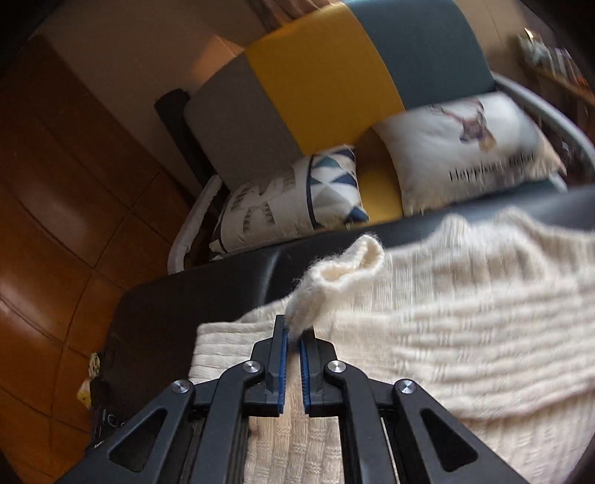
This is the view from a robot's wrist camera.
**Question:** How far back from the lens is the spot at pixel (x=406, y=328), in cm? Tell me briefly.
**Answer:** Looks like 17.3 cm.

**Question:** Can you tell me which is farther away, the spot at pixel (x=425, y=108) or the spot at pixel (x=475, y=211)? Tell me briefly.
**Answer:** The spot at pixel (x=425, y=108) lies farther out.

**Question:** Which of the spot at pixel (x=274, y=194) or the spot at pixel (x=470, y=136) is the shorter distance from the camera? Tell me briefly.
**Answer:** the spot at pixel (x=470, y=136)

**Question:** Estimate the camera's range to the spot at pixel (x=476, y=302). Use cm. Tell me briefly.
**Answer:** Roughly 14.9 cm.

